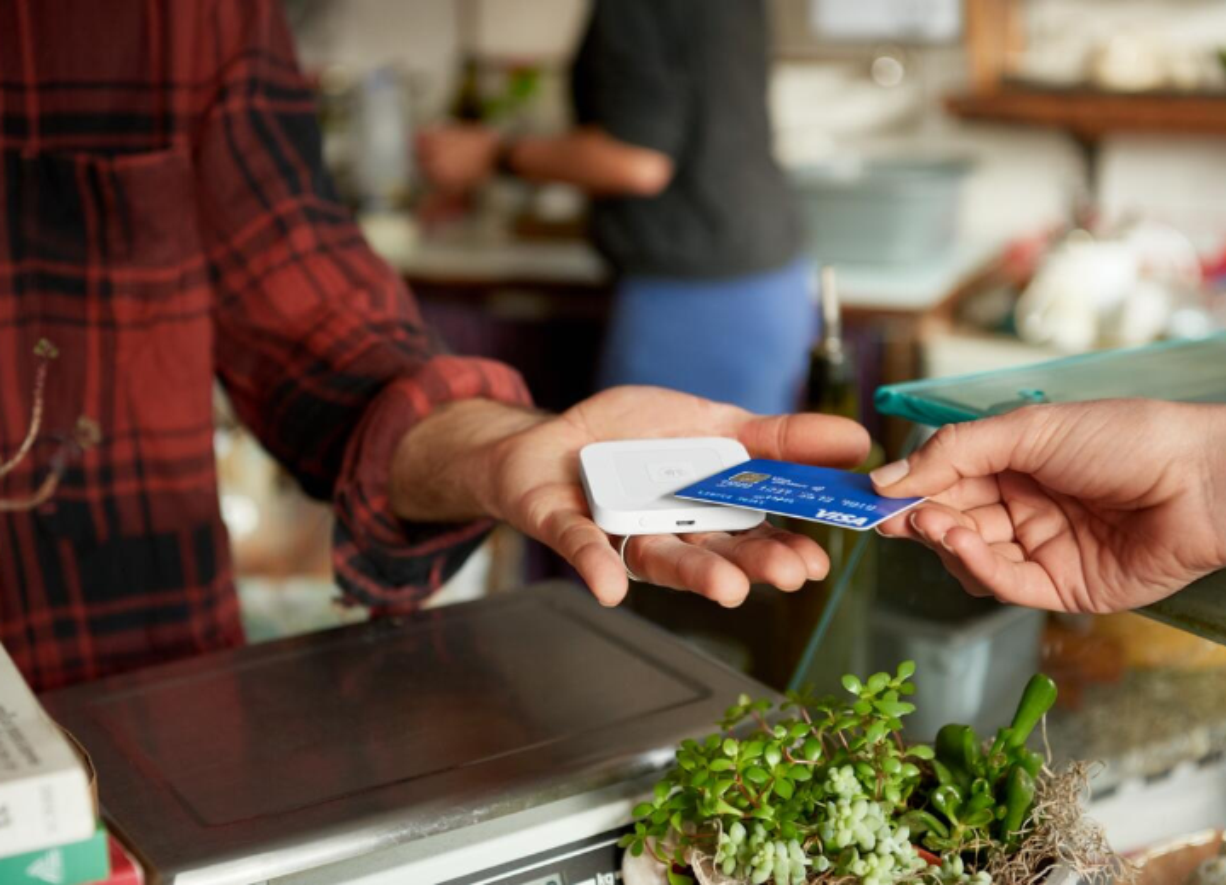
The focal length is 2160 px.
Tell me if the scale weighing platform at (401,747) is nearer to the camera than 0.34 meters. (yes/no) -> no
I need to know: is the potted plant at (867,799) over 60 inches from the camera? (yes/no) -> no
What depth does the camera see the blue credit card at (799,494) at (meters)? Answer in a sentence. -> The z-distance from the camera to the blue credit card at (799,494) is 0.763 meters.
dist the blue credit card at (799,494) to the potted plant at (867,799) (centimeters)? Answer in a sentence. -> The blue credit card at (799,494) and the potted plant at (867,799) sit about 11.2 centimeters from each other.
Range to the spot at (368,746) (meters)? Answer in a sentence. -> From the viewpoint of this photo, the spot at (368,746) is 0.799 meters away.
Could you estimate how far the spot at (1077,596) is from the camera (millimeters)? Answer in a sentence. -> The spot at (1077,596) appears at a camera distance of 789 millimeters.
